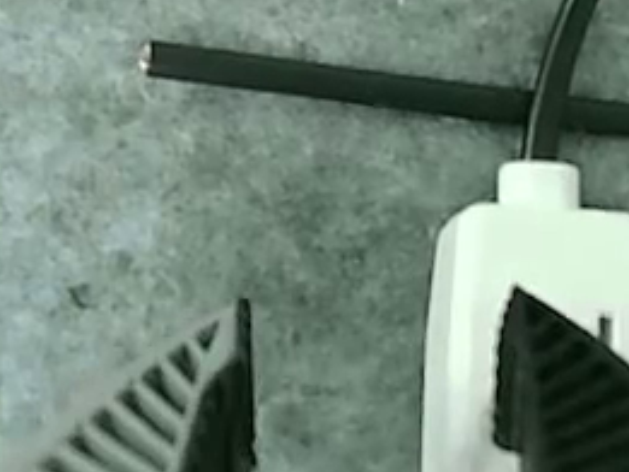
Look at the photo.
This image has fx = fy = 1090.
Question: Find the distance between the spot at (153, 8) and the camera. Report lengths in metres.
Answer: 0.162 metres

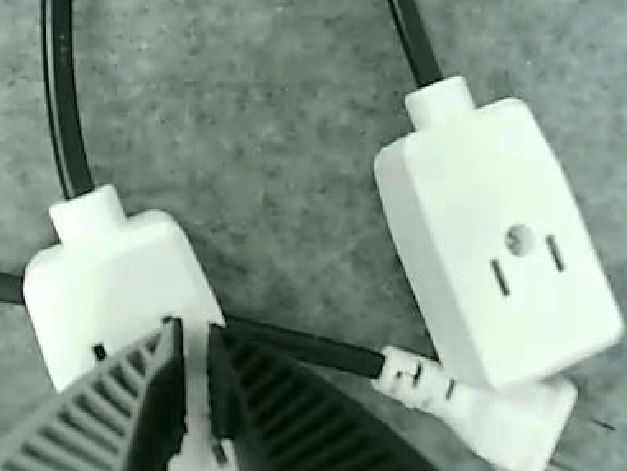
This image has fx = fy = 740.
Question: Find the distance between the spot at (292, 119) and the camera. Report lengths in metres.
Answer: 0.144 metres

